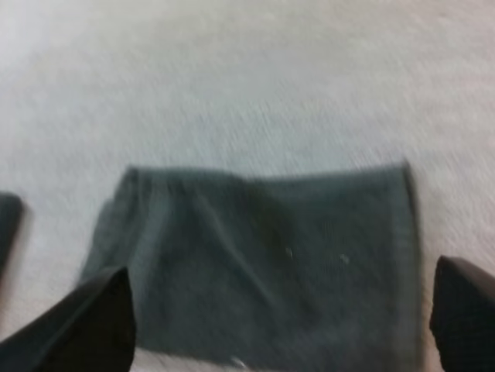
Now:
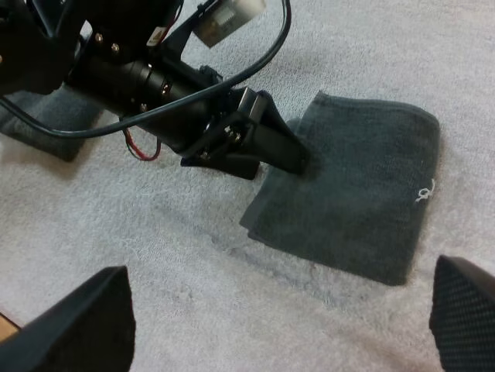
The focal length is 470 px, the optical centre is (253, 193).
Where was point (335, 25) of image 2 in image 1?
[217, 94]
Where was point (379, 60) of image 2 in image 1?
[274, 118]
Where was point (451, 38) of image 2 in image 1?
[343, 68]
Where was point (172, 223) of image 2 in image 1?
out of view
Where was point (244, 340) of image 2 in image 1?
out of view
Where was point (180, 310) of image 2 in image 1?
out of view
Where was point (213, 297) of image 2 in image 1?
out of view
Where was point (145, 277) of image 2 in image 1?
out of view
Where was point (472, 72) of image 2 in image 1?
[378, 99]
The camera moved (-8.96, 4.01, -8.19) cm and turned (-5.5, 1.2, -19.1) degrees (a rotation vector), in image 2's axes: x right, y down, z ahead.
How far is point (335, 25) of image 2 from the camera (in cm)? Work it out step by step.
Same point in image 1: (217, 94)
Lens distortion: small
Without the rotation = (217, 94) rotated by (5.5, -1.2, 19.1) degrees = (249, 38)
Shift in x = 249 - 335 = -86 px
Pixels from centre = 249 - 253 = -4 px
Depth = (focal length × move right - pixels from centre × move ahead) / shift = (470 × (-8.96) - (-4) × (-8.19)) / (-86) = (-4211.2 - 32.76) / (-86) = -4243.96 / (-86) = 49.3 cm
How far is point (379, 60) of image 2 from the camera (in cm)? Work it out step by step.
Same point in image 1: (274, 118)
Lens distortion: small
Without the rotation = (274, 118) rotated by (5.5, -1.2, 19.1) degrees = (296, 82)
Shift in x = 296 - 379 = -83 px
Pixels from centre = 296 - 253 = 43 px
Depth = (focal length × move right - pixels from centre × move ahead) / shift = (470 × (-8.96) - 43 × (-8.19)) / (-83) = (-4211.2 - (-352.17)) / (-83) = -3859.03 / (-83) = 46.5 cm
